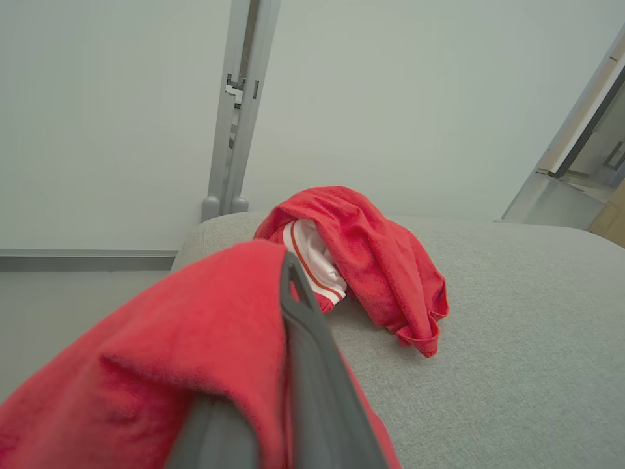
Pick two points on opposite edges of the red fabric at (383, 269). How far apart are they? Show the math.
Actual size: about 21.0 cm
Opposite edges: (286, 200), (445, 314)
Apparent size = sqrt((445 - 286)^2 + (314 - 200)^2) = 196 px
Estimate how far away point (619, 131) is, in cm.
305.0
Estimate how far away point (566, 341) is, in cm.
35.8
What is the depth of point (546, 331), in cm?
36.3
